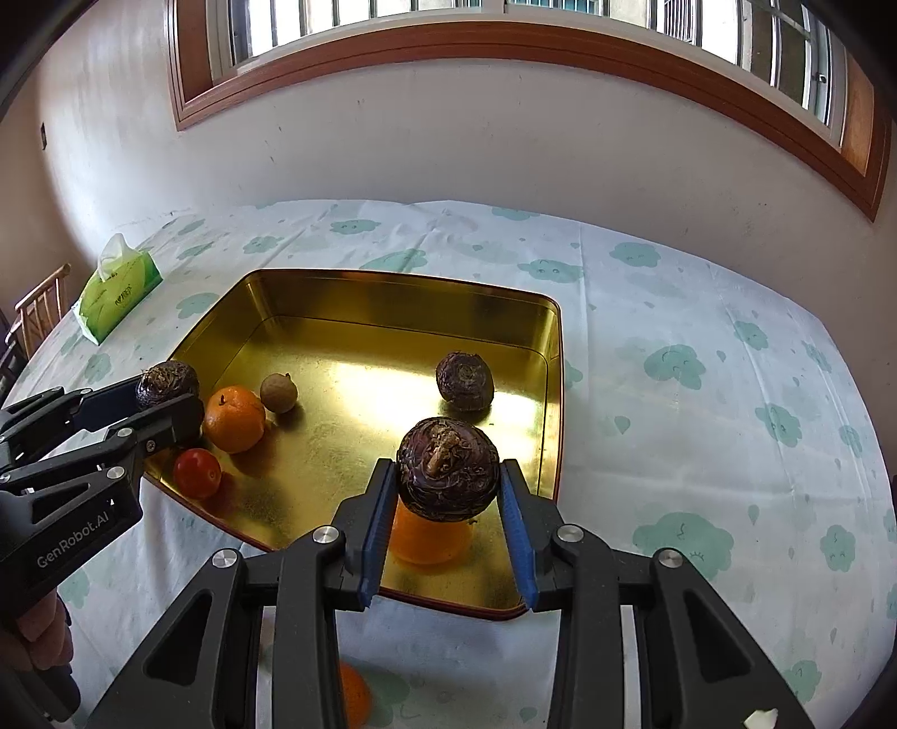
Q: Would the dark fruit located at (447, 459) lead if the dark fruit located at (447, 459) and the orange located at (235, 414) got reeled in toward the camera together?
A: Yes
Q: Would moving the tangerine located at (419, 540) a bit to the left, as the camera sees it, bring it sideways closer to the orange located at (235, 414)?
A: Yes
Q: Going to the dark fruit located at (447, 459) after the orange located at (235, 414), would the gripper head left or right?
A: Right
Q: Using screen coordinates where y increases downward, is the dy needed to move a cursor from the orange located at (235, 414) to the tangerine located at (419, 540) negative or positive?
A: Positive
